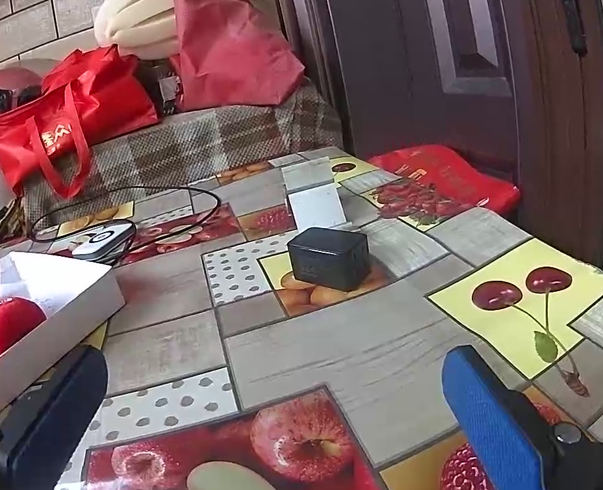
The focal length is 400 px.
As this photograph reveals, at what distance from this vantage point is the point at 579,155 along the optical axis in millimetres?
355

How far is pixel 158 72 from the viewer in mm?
894

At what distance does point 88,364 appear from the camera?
0.092 m

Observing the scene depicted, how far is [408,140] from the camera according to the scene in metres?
0.899

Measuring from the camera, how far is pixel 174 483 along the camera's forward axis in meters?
0.180

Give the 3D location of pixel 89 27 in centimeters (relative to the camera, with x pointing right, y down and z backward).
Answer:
(-59.9, -62.4, -91.0)

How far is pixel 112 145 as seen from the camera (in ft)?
2.474

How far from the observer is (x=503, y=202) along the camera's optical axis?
621 mm

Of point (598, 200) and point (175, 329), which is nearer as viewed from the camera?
point (175, 329)

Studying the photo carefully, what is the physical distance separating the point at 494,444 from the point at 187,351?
254mm

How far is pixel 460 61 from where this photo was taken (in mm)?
677

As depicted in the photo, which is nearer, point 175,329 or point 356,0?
point 175,329

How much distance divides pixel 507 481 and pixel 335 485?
0.124 metres

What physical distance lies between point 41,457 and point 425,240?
0.355 m

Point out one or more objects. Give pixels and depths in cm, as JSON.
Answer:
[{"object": "black charger", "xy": [328, 257], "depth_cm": 32.8}, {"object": "tray", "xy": [71, 311], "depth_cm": 30.3}, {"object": "white block", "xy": [315, 197], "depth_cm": 44.2}]

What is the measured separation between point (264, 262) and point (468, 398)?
32.7 centimetres

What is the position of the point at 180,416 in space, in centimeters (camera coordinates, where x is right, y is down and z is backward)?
(-7.5, 10.9, -22.8)

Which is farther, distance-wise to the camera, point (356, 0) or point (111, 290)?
point (356, 0)
